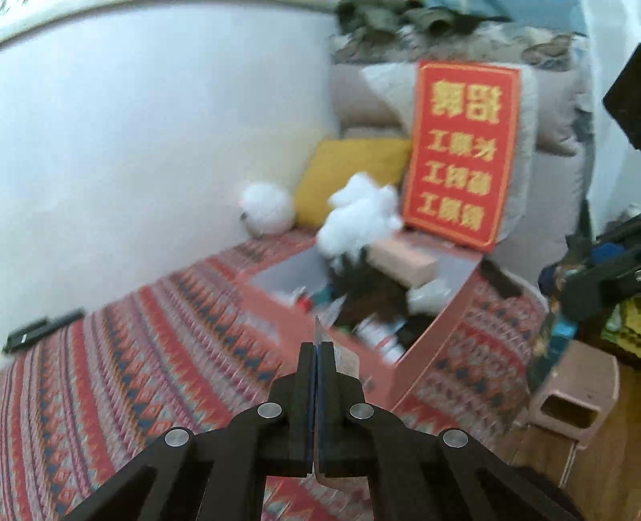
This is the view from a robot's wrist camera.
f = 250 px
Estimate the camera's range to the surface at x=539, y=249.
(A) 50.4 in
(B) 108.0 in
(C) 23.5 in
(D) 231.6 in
C
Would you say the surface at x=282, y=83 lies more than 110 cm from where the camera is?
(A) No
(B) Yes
A
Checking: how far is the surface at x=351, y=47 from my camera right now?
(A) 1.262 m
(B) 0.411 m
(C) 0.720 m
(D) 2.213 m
C
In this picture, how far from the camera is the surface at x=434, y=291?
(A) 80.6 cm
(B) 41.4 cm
B
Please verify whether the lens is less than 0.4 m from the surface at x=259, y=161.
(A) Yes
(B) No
B
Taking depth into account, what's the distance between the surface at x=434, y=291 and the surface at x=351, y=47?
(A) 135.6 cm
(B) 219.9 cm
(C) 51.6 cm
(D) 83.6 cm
D
